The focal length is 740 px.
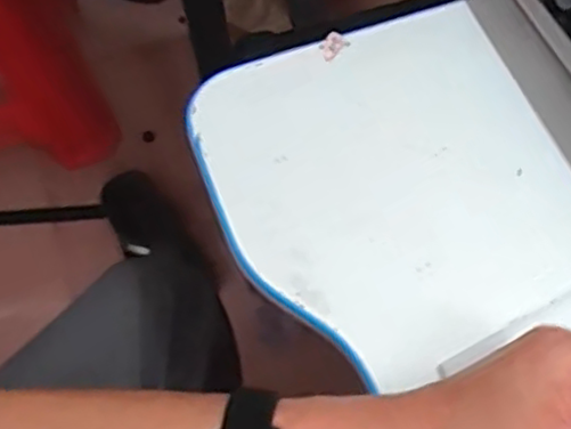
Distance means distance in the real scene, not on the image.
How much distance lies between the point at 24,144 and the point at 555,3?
883mm

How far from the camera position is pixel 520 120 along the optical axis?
0.477 metres

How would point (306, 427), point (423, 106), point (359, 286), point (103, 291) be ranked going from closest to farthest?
1. point (306, 427)
2. point (359, 286)
3. point (423, 106)
4. point (103, 291)

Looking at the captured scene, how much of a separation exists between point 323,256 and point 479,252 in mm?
94

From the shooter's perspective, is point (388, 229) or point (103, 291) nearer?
point (388, 229)

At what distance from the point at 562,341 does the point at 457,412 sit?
0.057 metres

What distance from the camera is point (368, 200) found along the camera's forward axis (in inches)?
18.36

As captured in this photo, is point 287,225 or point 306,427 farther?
point 287,225

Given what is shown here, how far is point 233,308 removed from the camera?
3.628ft

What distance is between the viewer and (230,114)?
19.78 inches

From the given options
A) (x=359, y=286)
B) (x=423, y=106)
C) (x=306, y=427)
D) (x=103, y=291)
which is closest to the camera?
(x=306, y=427)

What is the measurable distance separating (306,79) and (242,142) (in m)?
0.064

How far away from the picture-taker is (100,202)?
4.104 ft

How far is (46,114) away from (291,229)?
2.590 ft

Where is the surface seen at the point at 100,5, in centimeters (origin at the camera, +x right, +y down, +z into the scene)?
(-34.2, -39.8, 146.0)

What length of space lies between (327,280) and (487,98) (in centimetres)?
16.8

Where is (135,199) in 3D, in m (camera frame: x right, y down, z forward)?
(-0.233, -0.029, 1.259)

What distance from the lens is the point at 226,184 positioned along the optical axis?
0.477 metres

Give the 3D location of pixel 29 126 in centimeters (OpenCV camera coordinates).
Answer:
(-36.2, -13.3, 115.7)

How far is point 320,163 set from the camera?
47.9 centimetres

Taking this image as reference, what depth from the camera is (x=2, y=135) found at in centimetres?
115.8

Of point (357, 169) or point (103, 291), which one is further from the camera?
point (103, 291)

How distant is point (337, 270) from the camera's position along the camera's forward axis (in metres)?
0.444
